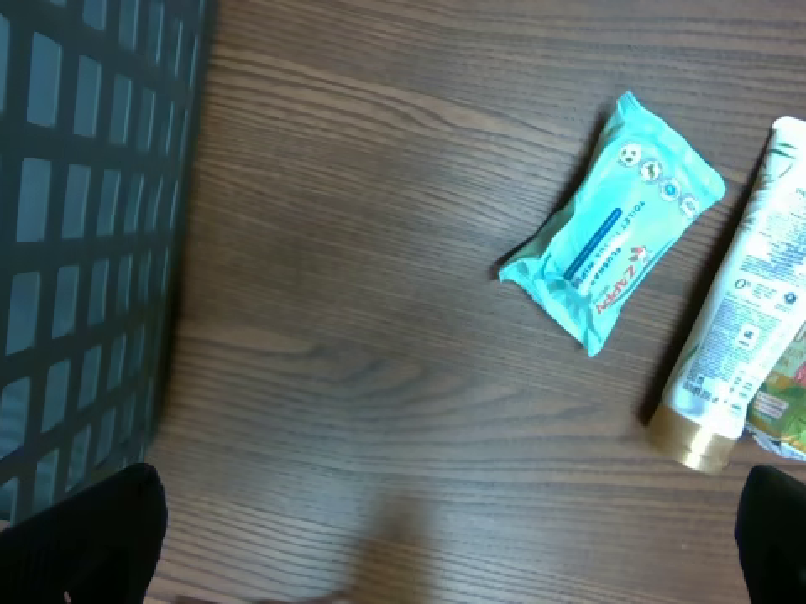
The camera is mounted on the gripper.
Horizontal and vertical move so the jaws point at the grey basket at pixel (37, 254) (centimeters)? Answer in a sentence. Centering the claw on the grey basket at pixel (37, 254) means moving it 13 cm left and 1 cm up.
